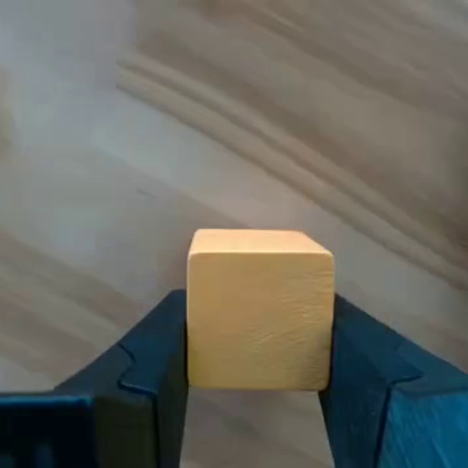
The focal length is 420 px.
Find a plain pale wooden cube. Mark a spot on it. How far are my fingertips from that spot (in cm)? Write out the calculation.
Where the fingertips would meet: at (247, 307), depth ≈ 10.9 cm
Plain pale wooden cube: at (260, 272), depth ≈ 8.3 cm
Forward = object depth - fingertip depth = 8.3 - 10.9 = -2.6 cm
Right of the fingertips ≈ 0.0 cm
Down from the fingertips ≈ -1.1 cm
Straight-line distance = sqrt(forward^2 + right^2 + down^2) = sqrt((-2.6)^2 + 0.0^2 + (-1.1)^2) = 2.8 cm
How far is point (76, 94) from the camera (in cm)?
12.1
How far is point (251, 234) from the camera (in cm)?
10.9
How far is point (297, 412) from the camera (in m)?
0.13
